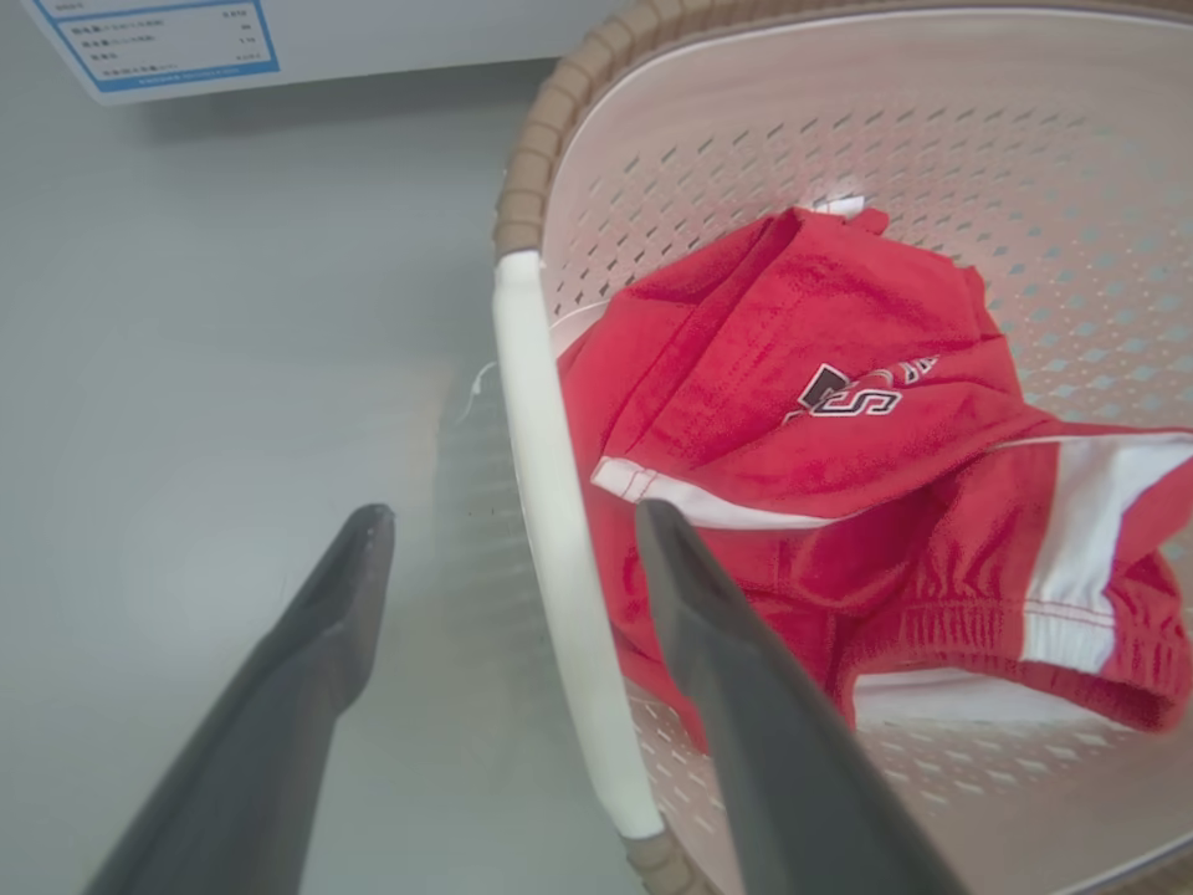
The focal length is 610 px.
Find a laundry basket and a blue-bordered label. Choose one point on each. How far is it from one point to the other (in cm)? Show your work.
Laundry basket: at (1076, 138), depth ≈ 21.4 cm
Blue-bordered label: at (143, 47), depth ≈ 20.8 cm
Gap across the image ≈ 34.2 cm
Depth gap = 21.4 − 20.8 = 0.6 cm
Straight-line distance = √(gap across the image² + depth gap²) = √(34.2² + 0.6²) = 34.2 cm
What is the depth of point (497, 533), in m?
0.26
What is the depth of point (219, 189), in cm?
24.9
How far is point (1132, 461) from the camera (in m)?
0.18
